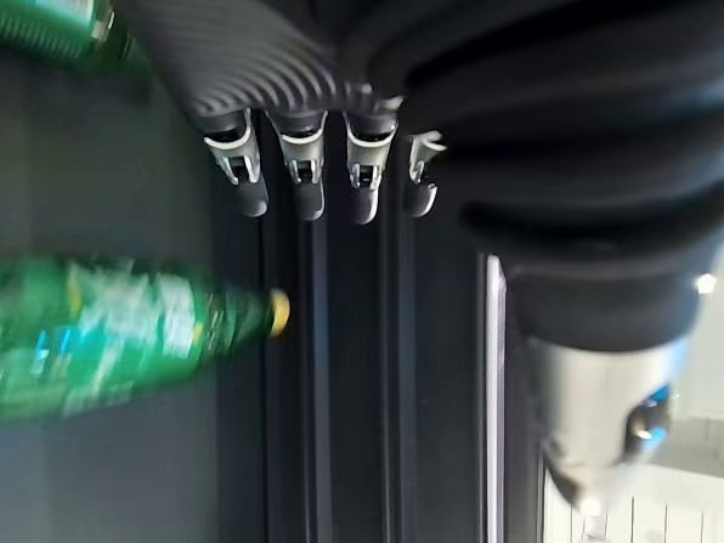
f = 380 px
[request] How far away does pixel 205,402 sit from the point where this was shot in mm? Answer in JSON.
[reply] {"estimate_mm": 406}
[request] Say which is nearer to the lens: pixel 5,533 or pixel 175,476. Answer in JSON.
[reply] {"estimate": "pixel 5,533"}
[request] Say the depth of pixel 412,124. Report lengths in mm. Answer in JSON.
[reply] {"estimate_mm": 65}
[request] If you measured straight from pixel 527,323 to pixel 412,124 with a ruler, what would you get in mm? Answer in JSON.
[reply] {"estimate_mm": 40}
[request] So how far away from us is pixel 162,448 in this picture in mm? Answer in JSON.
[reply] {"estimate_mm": 371}
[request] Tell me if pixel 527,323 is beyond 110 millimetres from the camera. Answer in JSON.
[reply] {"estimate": false}
